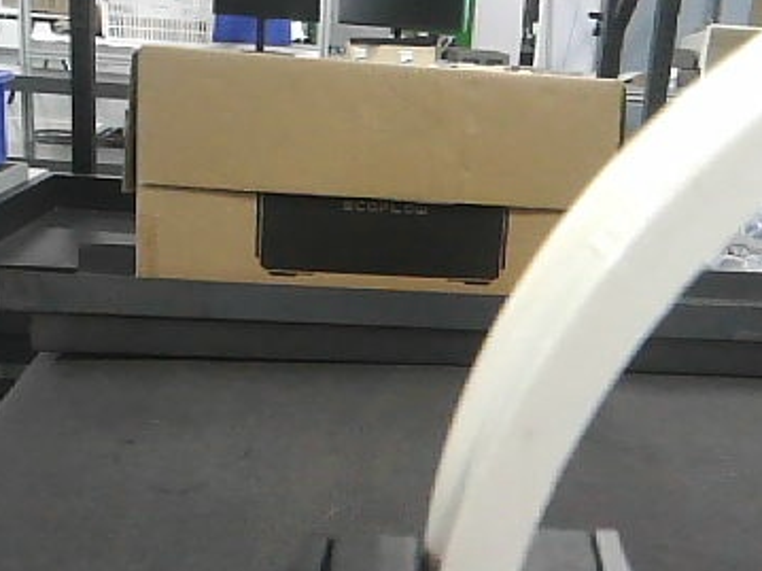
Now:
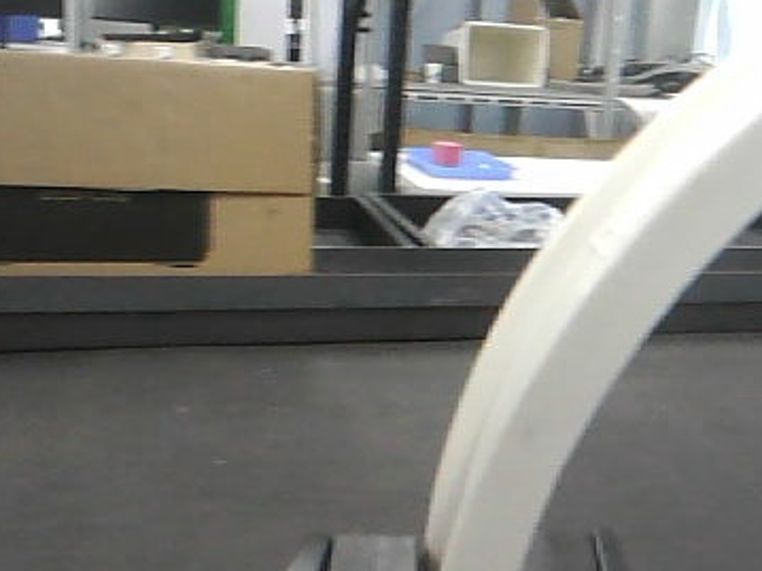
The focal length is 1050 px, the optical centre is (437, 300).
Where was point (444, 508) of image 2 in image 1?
on the gripper
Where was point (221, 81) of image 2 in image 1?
[525, 92]
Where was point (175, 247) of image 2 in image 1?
[471, 263]
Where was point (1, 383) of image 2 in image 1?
[300, 393]
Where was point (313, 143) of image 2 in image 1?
hidden
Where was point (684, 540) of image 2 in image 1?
out of view
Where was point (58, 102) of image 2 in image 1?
[366, 112]
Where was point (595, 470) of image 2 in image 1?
out of view
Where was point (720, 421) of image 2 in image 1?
out of view
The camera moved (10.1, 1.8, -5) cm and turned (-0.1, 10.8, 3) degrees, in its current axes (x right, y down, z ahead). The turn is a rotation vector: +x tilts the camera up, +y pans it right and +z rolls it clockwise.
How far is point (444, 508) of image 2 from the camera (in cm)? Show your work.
In image 1: it moves with the camera, so can't triangulate
Depth by eye: about 10.4 cm
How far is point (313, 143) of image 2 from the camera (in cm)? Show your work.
In image 1: hidden, so can't triangulate
Depth by eye: about 106.8 cm
